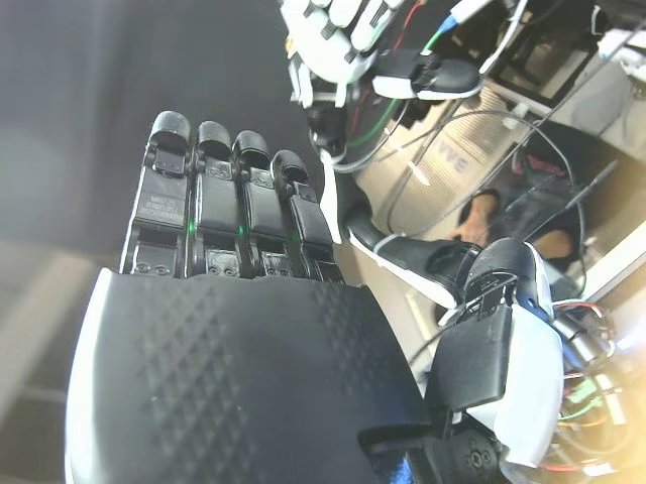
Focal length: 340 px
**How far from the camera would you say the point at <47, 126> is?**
28.5 in.

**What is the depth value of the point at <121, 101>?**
29.5 in.

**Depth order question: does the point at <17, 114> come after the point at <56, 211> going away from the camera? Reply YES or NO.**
NO.

